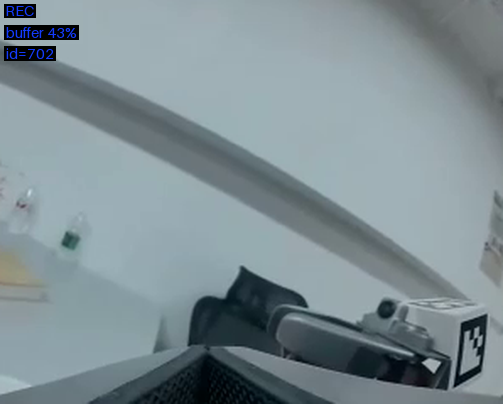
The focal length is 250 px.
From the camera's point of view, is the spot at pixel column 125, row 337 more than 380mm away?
Yes

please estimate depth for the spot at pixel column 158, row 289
About 974mm

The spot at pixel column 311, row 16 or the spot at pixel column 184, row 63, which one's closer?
The spot at pixel column 184, row 63

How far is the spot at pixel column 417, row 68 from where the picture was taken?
About 1340mm

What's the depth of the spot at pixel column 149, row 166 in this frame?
About 1021mm

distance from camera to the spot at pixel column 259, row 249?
About 1120mm

